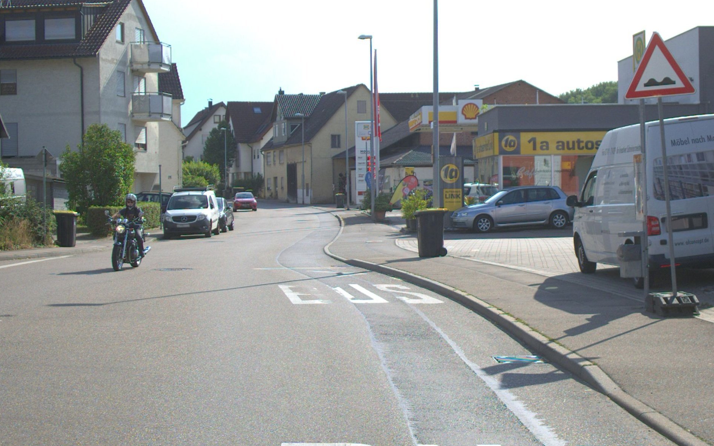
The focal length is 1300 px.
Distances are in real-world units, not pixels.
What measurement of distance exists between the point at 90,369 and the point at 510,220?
33.1m

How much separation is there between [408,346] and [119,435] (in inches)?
223

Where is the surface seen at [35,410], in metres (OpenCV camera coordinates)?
(-2.32, 1.34, 9.35)

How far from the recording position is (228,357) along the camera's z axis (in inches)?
489

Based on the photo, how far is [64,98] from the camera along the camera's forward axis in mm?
67212

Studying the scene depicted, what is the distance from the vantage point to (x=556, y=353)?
41.5 feet

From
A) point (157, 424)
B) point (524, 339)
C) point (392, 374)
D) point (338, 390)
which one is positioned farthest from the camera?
point (524, 339)

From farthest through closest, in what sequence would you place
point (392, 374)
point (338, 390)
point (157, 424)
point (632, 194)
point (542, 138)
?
point (542, 138) > point (632, 194) > point (392, 374) > point (338, 390) > point (157, 424)

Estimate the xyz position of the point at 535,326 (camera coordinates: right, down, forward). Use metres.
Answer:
(1.99, 1.15, 14.51)

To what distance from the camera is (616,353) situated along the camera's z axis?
38.9 feet

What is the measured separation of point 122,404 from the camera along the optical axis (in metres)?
9.64

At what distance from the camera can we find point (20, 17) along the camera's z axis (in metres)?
68.0

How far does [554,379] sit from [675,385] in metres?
1.21

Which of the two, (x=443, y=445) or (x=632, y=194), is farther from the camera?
(x=632, y=194)

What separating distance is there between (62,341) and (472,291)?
293 inches

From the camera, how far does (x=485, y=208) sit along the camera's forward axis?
4362 centimetres

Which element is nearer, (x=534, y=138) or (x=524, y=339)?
(x=524, y=339)

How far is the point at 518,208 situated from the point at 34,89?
33212mm

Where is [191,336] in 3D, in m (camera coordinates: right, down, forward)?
(-1.81, 1.23, 14.22)

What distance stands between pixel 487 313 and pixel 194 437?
9313 millimetres

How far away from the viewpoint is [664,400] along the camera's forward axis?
31.9 ft

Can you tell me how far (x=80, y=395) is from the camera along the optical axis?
393 inches

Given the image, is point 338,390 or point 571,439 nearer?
point 571,439
